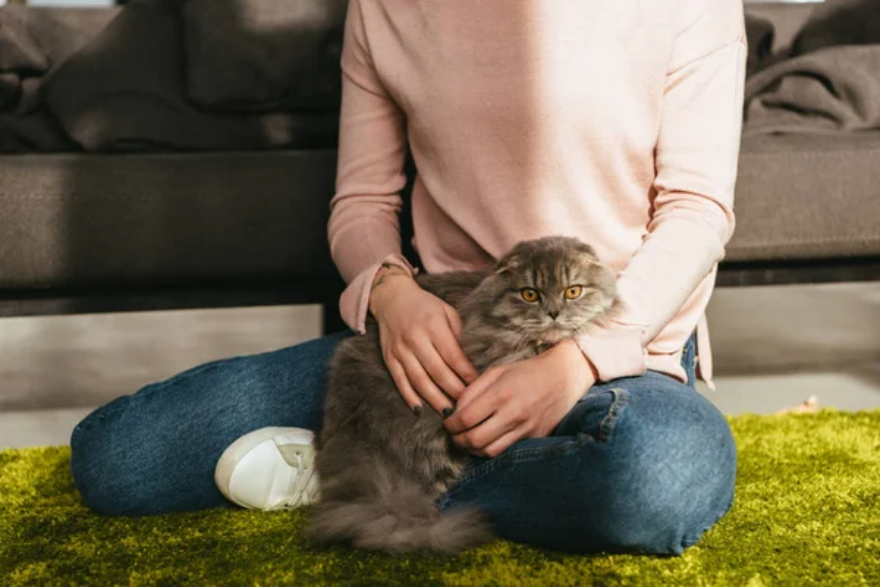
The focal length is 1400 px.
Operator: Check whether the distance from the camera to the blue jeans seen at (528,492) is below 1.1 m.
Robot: No.
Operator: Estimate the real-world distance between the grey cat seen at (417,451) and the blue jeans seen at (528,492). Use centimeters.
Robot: Around 14.6 cm, point to point.
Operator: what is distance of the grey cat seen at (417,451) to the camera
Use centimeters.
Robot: Looks like 158.4 cm.
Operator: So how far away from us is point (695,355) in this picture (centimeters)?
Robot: Looks like 177.2 cm.
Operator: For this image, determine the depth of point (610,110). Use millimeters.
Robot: About 1658 mm from the camera.
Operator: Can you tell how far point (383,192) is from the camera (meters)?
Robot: About 1.859 m.
